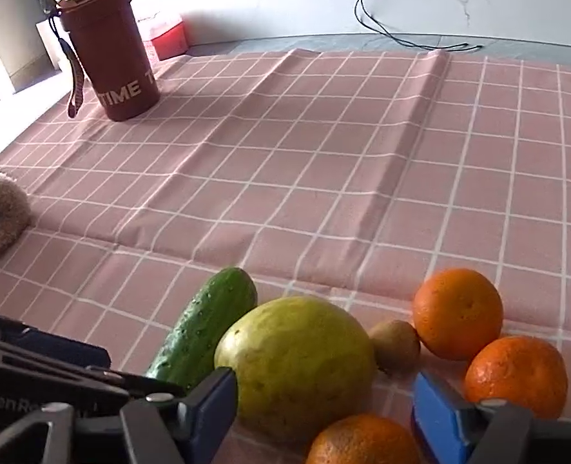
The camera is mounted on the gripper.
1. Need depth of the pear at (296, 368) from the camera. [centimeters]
18cm
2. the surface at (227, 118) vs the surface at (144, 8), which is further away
the surface at (144, 8)
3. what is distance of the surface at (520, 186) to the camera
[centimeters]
30cm
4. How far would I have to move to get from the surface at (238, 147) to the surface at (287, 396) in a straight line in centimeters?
28cm
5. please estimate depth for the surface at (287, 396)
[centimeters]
18cm
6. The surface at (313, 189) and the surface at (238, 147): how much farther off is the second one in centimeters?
7cm
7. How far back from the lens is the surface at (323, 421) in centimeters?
18cm
